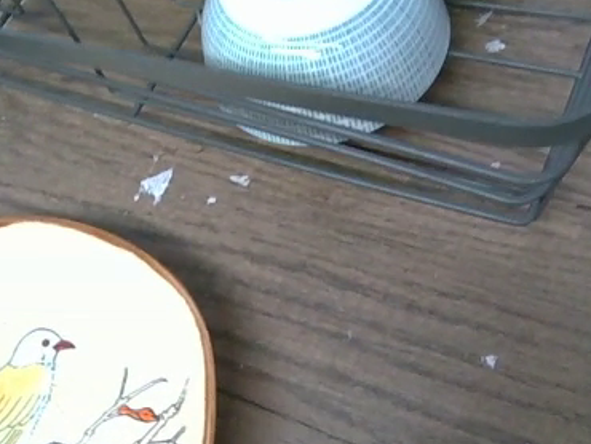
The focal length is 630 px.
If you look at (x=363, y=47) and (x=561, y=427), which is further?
(x=363, y=47)

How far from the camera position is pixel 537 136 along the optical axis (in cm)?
14.5

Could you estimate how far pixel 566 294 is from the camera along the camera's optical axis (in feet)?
0.773

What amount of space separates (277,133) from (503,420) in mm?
153

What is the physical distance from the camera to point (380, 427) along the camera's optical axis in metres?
0.233

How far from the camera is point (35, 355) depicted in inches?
10.90

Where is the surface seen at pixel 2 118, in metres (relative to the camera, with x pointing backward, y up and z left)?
(-0.358, 0.054, 0.155)

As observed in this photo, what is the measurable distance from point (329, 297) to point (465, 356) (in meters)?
0.062

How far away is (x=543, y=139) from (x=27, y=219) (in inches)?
9.03

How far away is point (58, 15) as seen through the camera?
0.382m

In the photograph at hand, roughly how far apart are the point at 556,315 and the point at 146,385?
0.547ft

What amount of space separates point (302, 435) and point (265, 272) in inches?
2.86

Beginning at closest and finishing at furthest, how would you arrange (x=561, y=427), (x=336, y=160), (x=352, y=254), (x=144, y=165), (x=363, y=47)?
1. (x=561, y=427)
2. (x=363, y=47)
3. (x=352, y=254)
4. (x=336, y=160)
5. (x=144, y=165)

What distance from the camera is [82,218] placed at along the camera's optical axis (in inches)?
12.41

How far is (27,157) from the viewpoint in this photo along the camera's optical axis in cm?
34.1

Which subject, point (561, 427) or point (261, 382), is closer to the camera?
point (561, 427)

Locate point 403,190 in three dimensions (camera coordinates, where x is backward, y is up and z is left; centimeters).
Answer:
(-27.3, 1.4, -4.8)

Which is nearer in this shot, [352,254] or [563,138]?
[563,138]

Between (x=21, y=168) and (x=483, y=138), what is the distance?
263 millimetres

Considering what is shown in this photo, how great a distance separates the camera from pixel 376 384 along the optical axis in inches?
9.50

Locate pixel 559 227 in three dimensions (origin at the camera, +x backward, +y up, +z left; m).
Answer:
(-0.248, -0.002, -0.109)

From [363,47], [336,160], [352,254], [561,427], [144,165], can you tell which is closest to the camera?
[561,427]

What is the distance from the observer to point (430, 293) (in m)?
0.251
